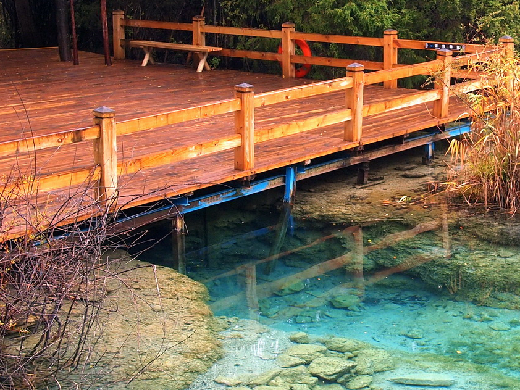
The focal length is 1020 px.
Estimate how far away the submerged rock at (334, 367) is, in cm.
745.3
